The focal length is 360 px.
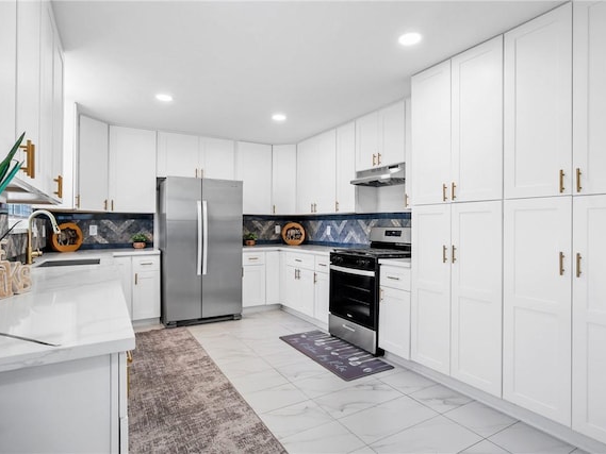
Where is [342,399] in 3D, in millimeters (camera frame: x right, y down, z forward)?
(277, 1205, 2514)

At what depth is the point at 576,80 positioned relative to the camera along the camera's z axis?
1.91 m

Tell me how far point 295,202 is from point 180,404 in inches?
130

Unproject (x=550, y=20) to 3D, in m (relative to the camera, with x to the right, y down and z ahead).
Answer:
(1.41, -1.18, 2.02)

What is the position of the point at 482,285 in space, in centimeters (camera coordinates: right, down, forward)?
(120, 39, 236)

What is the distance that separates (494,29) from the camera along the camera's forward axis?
2.23 meters

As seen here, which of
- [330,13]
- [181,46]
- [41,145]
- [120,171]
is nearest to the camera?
[41,145]

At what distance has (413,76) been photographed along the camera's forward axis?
2.90 metres

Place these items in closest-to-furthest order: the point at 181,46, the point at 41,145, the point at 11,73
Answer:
the point at 11,73
the point at 41,145
the point at 181,46

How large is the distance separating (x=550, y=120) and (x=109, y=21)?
8.77 ft

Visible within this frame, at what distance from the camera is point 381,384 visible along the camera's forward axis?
2741 mm

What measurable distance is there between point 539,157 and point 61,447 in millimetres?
2515

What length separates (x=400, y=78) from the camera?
2.97 metres

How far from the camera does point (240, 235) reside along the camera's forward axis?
4.72 meters

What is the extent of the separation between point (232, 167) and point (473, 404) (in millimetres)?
3998

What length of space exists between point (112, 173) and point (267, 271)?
2.28m

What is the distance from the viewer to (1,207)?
2.60 meters

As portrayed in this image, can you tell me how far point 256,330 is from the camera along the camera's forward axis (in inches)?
164

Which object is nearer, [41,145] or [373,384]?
[41,145]

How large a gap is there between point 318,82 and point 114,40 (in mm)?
1535

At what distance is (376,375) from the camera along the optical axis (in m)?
2.90

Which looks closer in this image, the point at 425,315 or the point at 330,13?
the point at 330,13

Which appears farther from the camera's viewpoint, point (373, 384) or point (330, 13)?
point (373, 384)
